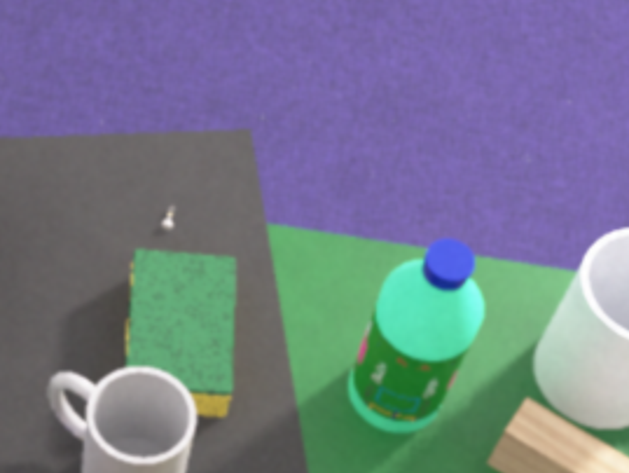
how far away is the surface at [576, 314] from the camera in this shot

Somewhere near 1.080 meters.

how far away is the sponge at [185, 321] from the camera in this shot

Somewhere near 1.093 meters.

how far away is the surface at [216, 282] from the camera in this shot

Somewhere near 1.115 meters.

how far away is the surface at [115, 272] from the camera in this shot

Somewhere near 1.147 meters.

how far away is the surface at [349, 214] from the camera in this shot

Somewhere near 2.338 meters.

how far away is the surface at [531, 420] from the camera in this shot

Somewhere near 1.078 meters.

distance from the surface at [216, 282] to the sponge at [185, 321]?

It's about 0.039 meters.

